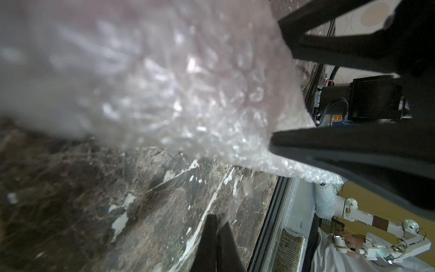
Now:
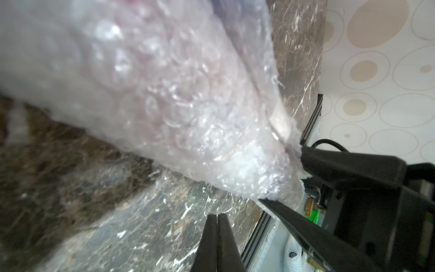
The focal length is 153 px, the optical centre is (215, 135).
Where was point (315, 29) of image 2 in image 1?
out of view
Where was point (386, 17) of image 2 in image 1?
out of view
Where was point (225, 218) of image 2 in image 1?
on the gripper
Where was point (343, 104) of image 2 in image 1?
[361, 16]
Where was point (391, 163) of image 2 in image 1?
moved
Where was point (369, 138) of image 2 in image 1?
hidden
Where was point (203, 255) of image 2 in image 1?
on the gripper
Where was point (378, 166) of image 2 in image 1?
moved
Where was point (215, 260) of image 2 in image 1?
on the gripper
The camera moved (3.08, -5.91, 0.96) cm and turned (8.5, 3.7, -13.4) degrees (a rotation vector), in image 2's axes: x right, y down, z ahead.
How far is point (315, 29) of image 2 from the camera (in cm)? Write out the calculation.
In image 1: out of view, so can't triangulate
Estimated depth ≈ 32.6 cm
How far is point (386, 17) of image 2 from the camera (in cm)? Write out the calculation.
In image 1: out of view, so can't triangulate
Estimated depth ≈ 36.2 cm
